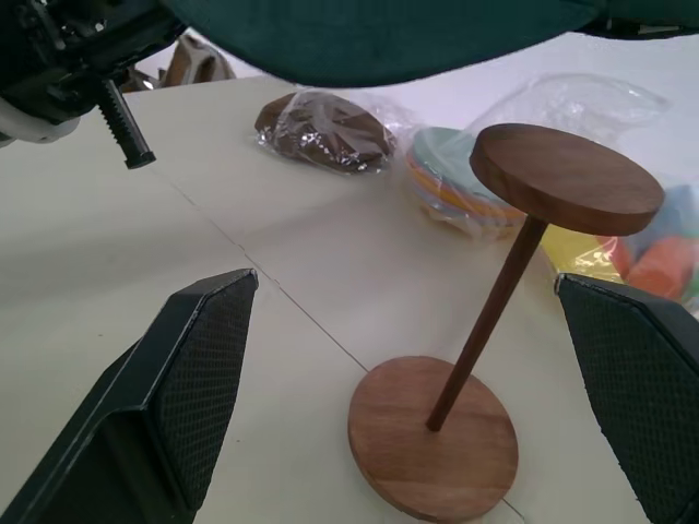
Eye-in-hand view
If you stretched a string from point <472, 447> straight to point <631, 275>, how long would it be?
A) 28.3cm B) 50.1cm
A)
Depth to point <631, 275>, please.
A) 25.5cm B) 47.6cm
B)
Find the distance between point <210, 369> and the camera.
A) 17.1cm B) 7.4cm C) 11.3cm D) 4.9cm
B)
Which is closer: point <595, 146>, point <472, 447>?
A) point <595, 146> B) point <472, 447>
A)
